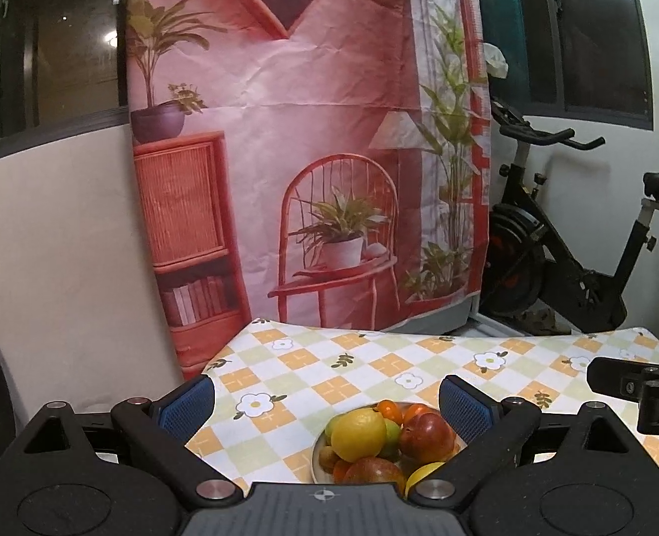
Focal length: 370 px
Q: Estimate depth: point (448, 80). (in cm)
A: 113.7 centimeters.
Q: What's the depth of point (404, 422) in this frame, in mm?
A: 421 millimeters.
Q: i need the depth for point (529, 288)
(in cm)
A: 141.1 centimeters.
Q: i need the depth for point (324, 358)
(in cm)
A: 62.4 centimeters.
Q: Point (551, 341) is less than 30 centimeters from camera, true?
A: No.
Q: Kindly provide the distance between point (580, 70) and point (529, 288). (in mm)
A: 1080 millimeters.
